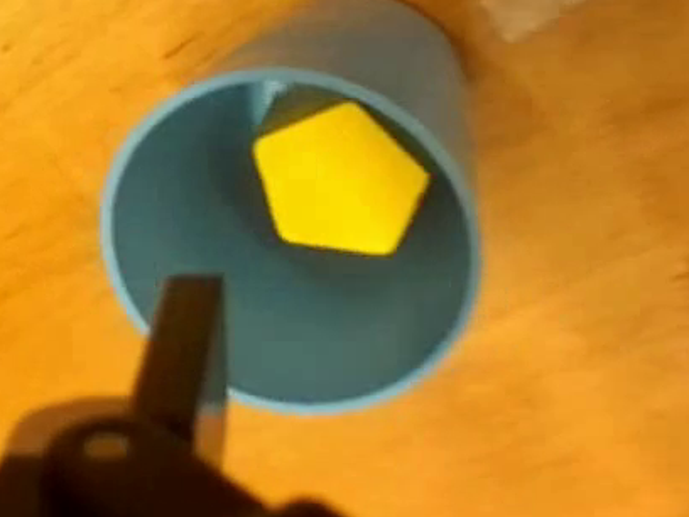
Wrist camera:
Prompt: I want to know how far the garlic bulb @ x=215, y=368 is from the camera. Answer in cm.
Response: This photo doesn't show any garlic bulb.

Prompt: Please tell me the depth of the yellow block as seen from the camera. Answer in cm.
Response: Around 28.4 cm.

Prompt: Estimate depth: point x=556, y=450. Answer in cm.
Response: 39.2 cm, roughly.

